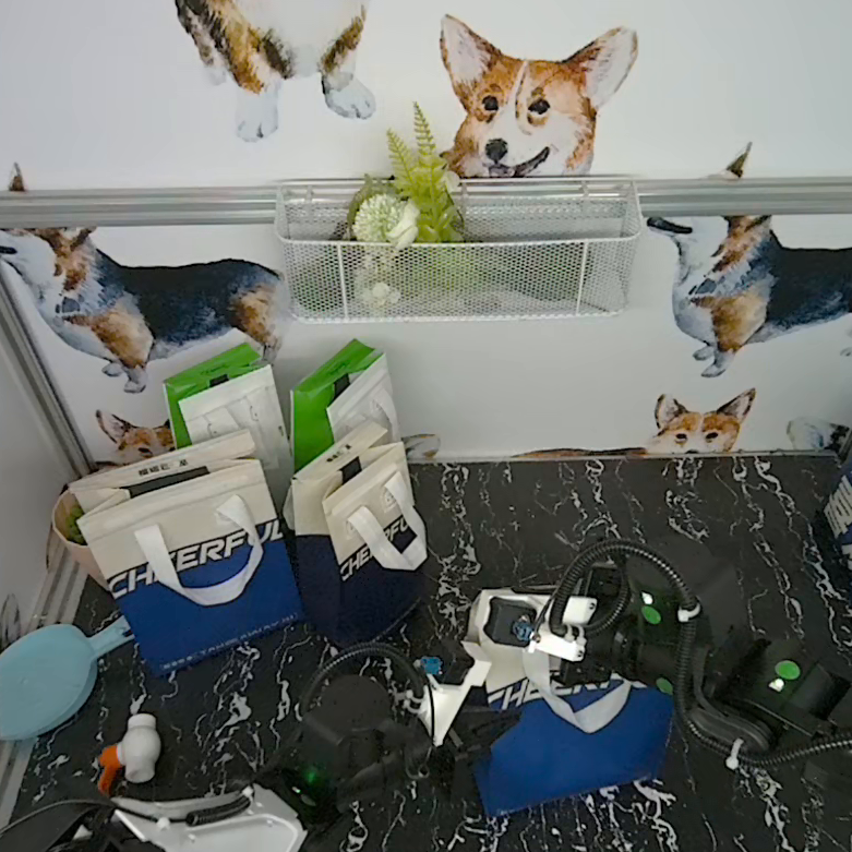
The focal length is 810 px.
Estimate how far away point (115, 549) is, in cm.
84.6
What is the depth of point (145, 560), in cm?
86.9
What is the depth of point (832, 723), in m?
0.513
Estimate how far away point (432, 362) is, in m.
1.153
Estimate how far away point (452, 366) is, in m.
1.162
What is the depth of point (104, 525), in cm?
83.2
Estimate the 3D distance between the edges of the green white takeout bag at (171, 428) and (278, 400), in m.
0.129
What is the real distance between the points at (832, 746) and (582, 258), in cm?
57.0
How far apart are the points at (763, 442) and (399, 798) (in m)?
0.791
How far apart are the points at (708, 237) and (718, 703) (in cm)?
68.1
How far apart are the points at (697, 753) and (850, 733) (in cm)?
45.6
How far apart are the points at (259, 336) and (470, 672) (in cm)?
61.2
